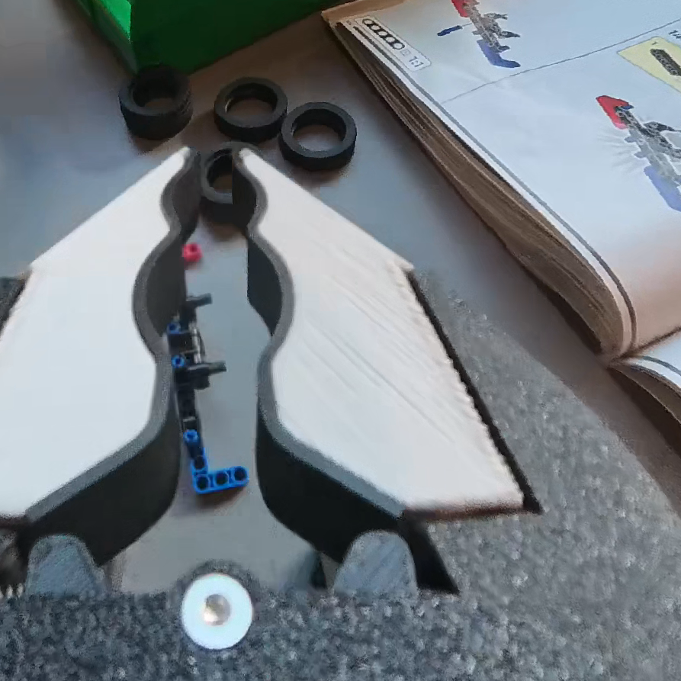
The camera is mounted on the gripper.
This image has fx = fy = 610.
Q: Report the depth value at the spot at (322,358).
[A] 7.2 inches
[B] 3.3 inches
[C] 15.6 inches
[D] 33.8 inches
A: [B] 3.3 inches
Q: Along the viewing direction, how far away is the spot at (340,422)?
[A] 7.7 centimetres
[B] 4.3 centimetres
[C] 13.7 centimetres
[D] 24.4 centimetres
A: [A] 7.7 centimetres
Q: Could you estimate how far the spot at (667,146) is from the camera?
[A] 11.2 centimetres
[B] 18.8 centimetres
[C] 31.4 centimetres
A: [C] 31.4 centimetres
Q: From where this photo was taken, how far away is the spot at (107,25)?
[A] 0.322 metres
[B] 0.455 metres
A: [A] 0.322 metres
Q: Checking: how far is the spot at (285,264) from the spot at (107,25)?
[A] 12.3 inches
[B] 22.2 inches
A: [A] 12.3 inches
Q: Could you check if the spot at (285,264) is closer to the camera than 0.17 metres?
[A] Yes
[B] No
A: [A] Yes
